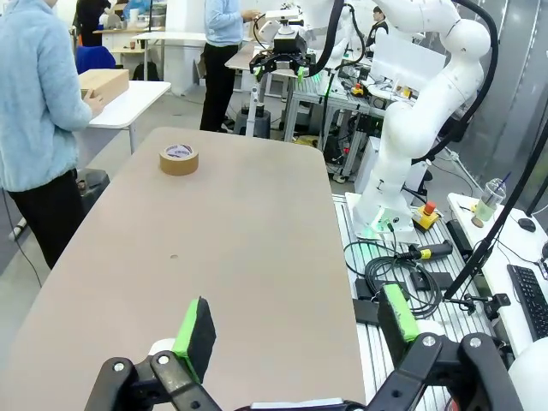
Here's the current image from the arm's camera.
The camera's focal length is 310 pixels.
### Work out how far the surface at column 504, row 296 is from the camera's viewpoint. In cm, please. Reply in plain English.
The camera is separated from the surface at column 504, row 296 by 71.3 cm.

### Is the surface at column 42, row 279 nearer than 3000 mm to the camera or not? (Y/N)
Y.

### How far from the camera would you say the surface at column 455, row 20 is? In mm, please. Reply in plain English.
Along the camera's viewing axis, the surface at column 455, row 20 is 601 mm out.

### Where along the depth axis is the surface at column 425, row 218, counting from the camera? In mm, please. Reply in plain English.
Measured from the camera, the surface at column 425, row 218 is 1008 mm away.

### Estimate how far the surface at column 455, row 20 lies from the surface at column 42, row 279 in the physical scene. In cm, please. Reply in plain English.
The real-world distance between the surface at column 42, row 279 and the surface at column 455, row 20 is approximately 210.2 cm.

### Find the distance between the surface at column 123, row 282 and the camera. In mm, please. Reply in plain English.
The distance from the camera to the surface at column 123, row 282 is 515 mm.

